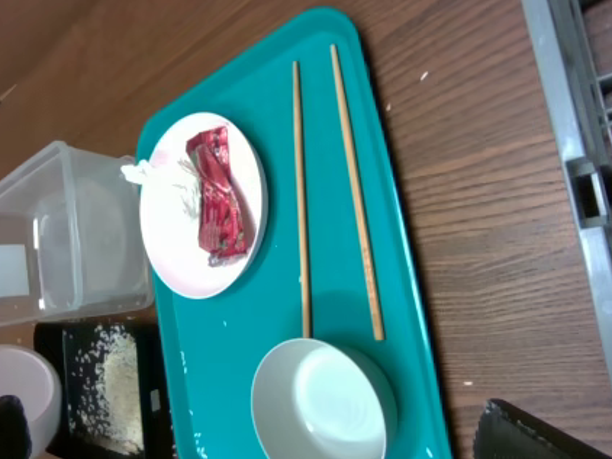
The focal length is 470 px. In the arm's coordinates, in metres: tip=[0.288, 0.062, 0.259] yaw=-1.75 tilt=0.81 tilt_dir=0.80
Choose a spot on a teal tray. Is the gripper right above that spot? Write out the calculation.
Teal tray: pixel (222, 330)
Where the gripper would land: (527, 302)
Gap right in the picture ≈ -0.272 m
Gap up in the picture ≈ -0.052 m
Picture right, in the arm's axes = (cos(yaw), sin(yaw)) = (cos(-1.75), sin(-1.75)) = (-0.178, -0.984)
Picture up, in the arm's axes = (-sin(yaw), cos(yaw)) = (0.984, -0.178)
Move = gap right × picture right + gap up × picture up = -0.272 × (-0.178, -0.984) + (-0.052) × (0.984, -0.178) = (-0.003, 0.277) m
Target = tip + move = (0.288, 0.062) + (-0.003, 0.277) = (0.285, 0.339) m
Distance to move = √((-0.003)² + 0.277²) = 0.277 m
Lined up (within 0.02 m)? 0.277 ≥ 0.02, so no
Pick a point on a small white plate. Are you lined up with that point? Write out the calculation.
Small white plate: pixel (197, 281)
Where the gripper would land: (527, 302)
Gap right in the picture ≈ -0.299 m
Gap up in the picture ≈ -0.003 m
Picture right, in the arm's axes = (cos(yaw), sin(yaw)) = (cos(-1.75), sin(-1.75)) = (-0.178, -0.984)
Picture up, in the arm's axes = (-sin(yaw), cos(yaw)) = (0.984, -0.178)
Move = gap right × picture right + gap up × picture up = -0.299 × (-0.178, -0.984) + (-0.003) × (0.984, -0.178) = (0.050, 0.295) m
Target = tip + move = (0.288, 0.062) + (0.050, 0.295) = (0.338, 0.357) m
Distance to move = √(0.050² + 0.295²) = 0.299 m
Lined up (within 0.02 m)? 0.299 ≥ 0.02, so no
